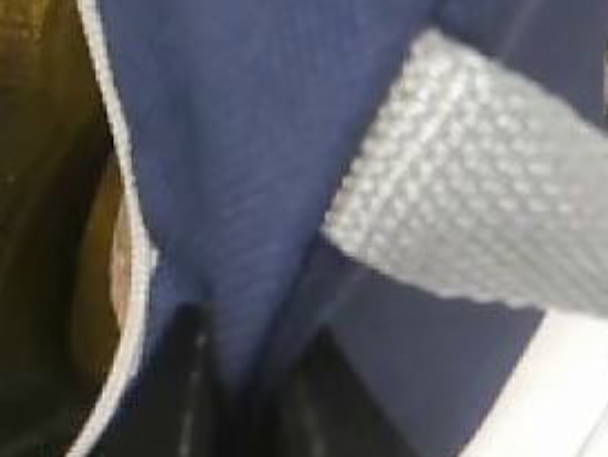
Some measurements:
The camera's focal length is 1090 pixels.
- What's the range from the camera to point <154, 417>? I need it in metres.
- approximately 0.093 m
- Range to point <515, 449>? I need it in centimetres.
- approximately 32.0 cm
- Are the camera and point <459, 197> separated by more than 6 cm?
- yes
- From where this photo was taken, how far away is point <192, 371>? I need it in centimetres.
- approximately 10.1 cm
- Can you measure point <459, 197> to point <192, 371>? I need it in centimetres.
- approximately 2.9 cm
